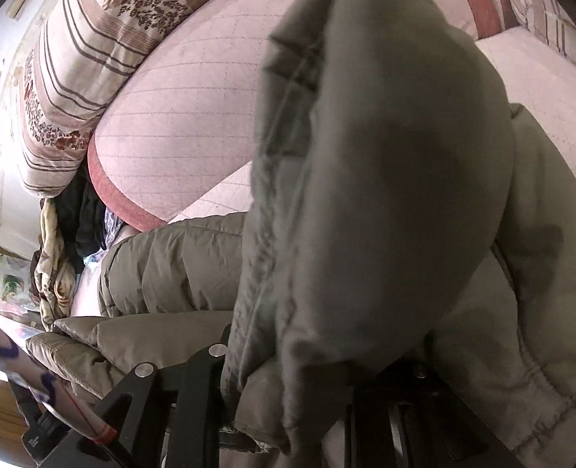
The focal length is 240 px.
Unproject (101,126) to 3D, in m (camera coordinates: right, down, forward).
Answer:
(-0.317, -0.187, 0.297)

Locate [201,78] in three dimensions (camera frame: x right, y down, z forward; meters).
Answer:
(-0.104, -0.192, 0.243)

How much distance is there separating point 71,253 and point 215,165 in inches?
24.44

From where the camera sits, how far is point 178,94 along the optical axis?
0.253m

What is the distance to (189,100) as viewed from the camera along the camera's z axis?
25.8cm

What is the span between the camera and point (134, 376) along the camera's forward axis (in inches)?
2.37

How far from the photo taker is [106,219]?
1.442 ft

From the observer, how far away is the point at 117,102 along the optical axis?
275 millimetres

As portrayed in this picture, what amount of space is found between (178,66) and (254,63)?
102 millimetres

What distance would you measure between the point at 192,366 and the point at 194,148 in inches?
11.87

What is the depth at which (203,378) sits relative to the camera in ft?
0.202

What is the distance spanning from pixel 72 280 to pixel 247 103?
2.368ft

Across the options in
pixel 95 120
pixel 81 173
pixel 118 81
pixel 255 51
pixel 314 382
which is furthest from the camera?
pixel 81 173

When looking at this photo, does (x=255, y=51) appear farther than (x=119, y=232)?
No

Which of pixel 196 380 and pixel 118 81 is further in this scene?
pixel 118 81

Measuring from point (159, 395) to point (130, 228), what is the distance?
1.645 ft

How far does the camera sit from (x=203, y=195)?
35.4 centimetres

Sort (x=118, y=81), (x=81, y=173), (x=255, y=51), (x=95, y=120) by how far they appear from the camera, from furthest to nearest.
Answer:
(x=81, y=173), (x=95, y=120), (x=118, y=81), (x=255, y=51)

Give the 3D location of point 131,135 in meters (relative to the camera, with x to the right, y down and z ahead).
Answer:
(-0.226, -0.145, 0.282)

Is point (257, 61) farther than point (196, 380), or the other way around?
point (257, 61)

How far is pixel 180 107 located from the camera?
10.32 inches

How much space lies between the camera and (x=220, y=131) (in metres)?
0.291

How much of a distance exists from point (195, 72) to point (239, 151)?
5.01 inches
